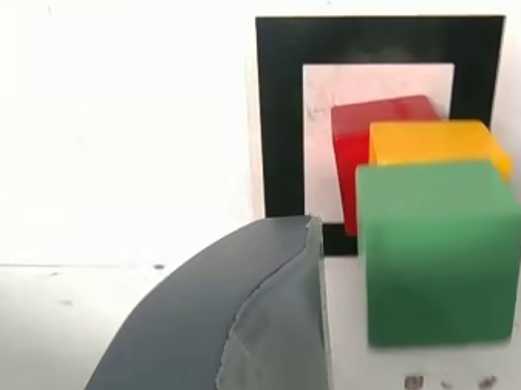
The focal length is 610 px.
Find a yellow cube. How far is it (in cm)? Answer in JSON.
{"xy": [436, 141], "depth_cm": 19.6}
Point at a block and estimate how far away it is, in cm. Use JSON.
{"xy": [351, 118], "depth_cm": 23.4}
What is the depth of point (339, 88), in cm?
24.8
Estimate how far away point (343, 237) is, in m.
0.283
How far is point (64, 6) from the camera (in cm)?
23.3
